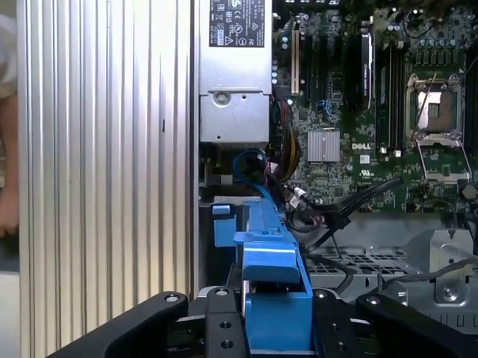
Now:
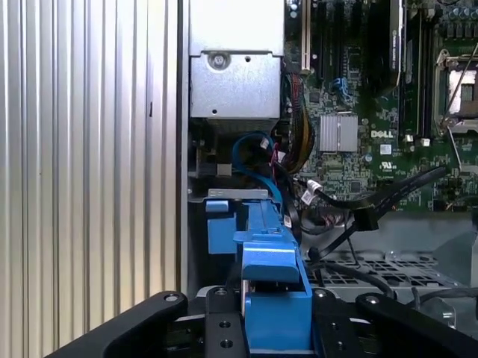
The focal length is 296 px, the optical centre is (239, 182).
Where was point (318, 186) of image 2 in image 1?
[303, 192]
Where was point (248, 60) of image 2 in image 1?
[244, 97]
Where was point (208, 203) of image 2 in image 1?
[213, 207]
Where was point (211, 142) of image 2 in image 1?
[216, 158]
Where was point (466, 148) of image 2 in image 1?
[433, 157]
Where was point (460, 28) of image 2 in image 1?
[427, 56]
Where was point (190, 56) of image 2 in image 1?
[200, 95]
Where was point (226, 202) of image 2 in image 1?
[228, 206]
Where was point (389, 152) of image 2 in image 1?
[367, 161]
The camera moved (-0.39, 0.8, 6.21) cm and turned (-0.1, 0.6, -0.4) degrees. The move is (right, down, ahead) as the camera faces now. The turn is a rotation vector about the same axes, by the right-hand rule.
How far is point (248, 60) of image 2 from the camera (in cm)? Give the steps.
In image 1: (244, 97)
Lens distortion: small
Without the rotation = (244, 97) rotated by (0.1, -0.6, 0.4) degrees = (241, 96)
Shift in y = 96 - 60 = 36 px
Pixels from centre = 96 - 182 = -86 px
Depth = (focal length × move down - pixels from centre × move ahead) / shift = (296 × 0.8 - (-86) × 6.21) / 36 = (236.8 - (-534.06)) / 36 = 770.86 / 36 = 21.4 cm
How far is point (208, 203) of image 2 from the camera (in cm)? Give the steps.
In image 1: (213, 207)
Lens distortion: small
Without the rotation = (213, 207) rotated by (0.1, -0.6, 0.4) degrees = (210, 206)
Shift in y = 206 - 203 = 3 px, too small to triangulate
Depth ≈ 21.5 cm
